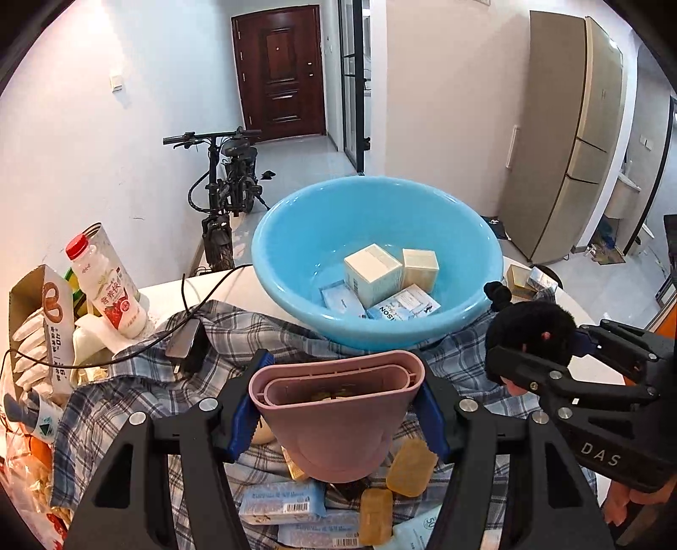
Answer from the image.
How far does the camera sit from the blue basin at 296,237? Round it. 36cm.
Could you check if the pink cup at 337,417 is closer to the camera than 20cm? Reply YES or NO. YES.
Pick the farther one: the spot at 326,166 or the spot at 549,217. The spot at 326,166.
